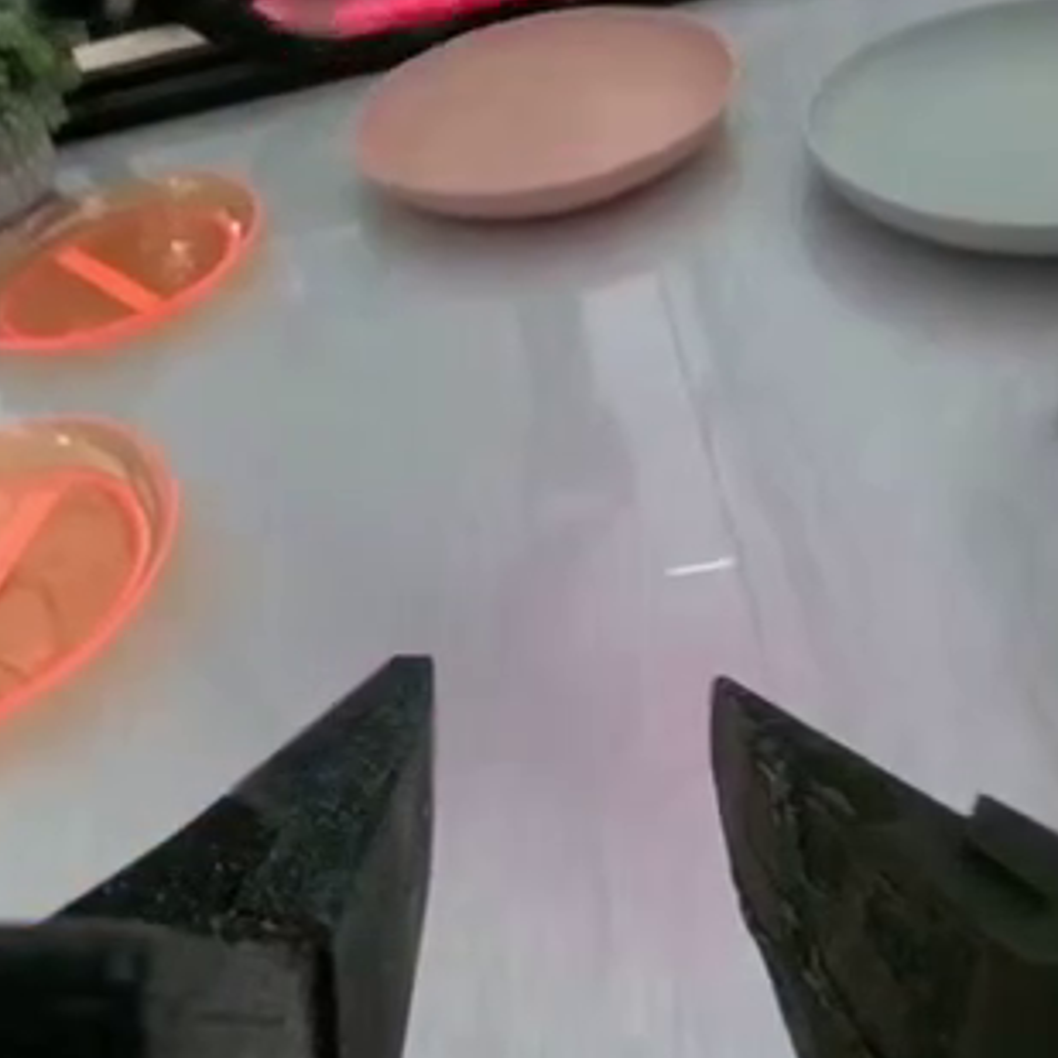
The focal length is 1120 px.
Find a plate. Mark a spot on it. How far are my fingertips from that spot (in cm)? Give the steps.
Where the fingertips would meet: at (563, 698), depth ≈ 10.9 cm
Plate: at (563, 104), depth ≈ 58.0 cm
Forward = object depth - fingertip depth = 58.0 - 10.9 = 47.1 cm
Right of the fingertips ≈ 4.6 cm
Down from the fingertips ≈ -22.9 cm
Straight-line distance = sqrt(forward^2 + right^2 + down^2) = sqrt(47.1^2 + 4.6^2 + (-22.9)^2) = 52.6 cm
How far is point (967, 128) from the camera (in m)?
0.493
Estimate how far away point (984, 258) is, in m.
0.426
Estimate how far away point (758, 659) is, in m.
0.316
